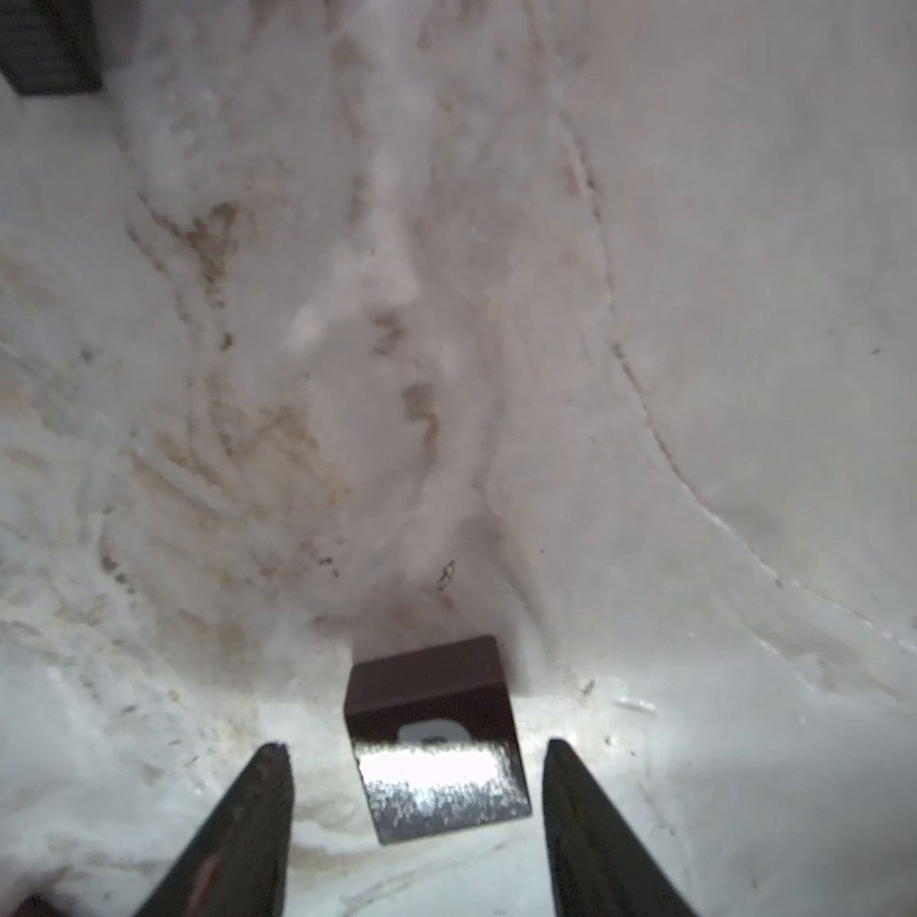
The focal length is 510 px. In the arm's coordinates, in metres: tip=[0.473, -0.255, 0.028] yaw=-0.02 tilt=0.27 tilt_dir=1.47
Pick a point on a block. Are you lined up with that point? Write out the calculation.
Block: pixel (426, 708)
Where the gripper would land: (420, 768)
Error right in the image ≈ 0.002 m
Error up in the image ≈ 0.015 m
Image right, in the arm's axes = (cos(yaw), sin(yaw)) = (cos(-0.02), sin(-0.02)) = (1.000, -0.020)
Image up, in the arm's axes = (-sin(yaw), cos(yaw)) = (0.020, 1.000)
Move = error right * image right + error up * image up = 0.002 * (1.000, -0.020) + 0.015 * (0.020, 1.000) = (0.002, 0.015) m
Goal = tip + move = (0.473, -0.255) + (0.002, 0.015) = (0.475, -0.240) m
Distance to move = sqrt(0.002^2 + 0.015^2) = 0.015 m
Lined up (within 0.02 m)? 0.015 < 0.02, so yes
